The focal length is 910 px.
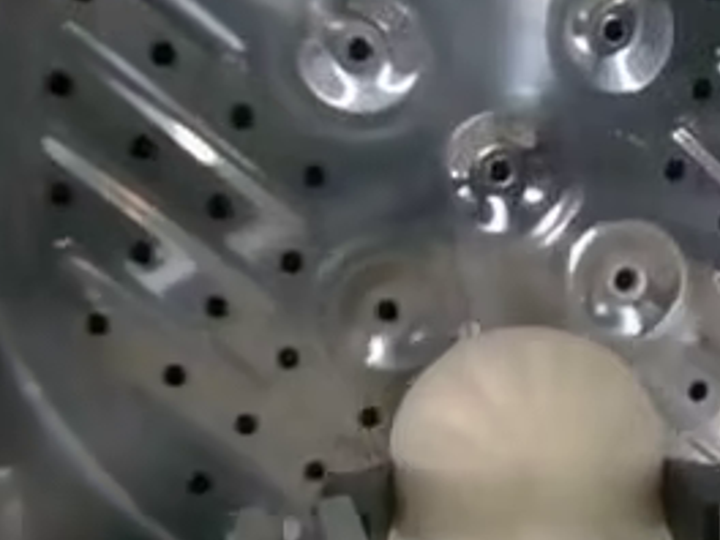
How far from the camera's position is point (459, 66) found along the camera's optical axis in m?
0.246

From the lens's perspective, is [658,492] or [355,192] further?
[355,192]

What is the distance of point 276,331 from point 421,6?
0.097 meters

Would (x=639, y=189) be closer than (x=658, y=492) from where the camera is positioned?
No

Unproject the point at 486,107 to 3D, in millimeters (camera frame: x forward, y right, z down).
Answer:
(248, 35, -45)

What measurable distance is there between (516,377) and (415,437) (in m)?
0.030

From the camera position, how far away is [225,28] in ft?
0.792

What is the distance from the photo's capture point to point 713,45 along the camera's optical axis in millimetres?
249

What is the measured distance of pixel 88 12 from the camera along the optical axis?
9.44 inches

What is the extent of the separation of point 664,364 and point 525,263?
5.4 cm

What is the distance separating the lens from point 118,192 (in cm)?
25.0

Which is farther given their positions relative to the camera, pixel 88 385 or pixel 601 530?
pixel 88 385

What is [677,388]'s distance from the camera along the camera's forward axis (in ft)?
0.871

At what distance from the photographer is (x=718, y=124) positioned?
25.2 cm

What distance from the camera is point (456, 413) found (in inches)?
9.15

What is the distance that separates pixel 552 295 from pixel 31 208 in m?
0.140

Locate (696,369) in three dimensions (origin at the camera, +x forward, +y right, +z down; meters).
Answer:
(0.263, 0.102, 0.030)

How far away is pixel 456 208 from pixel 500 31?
0.164 ft

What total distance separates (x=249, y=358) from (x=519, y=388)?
7.7cm

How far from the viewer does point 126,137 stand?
247mm

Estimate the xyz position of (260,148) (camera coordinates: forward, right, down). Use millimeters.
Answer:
(248, -25, -32)
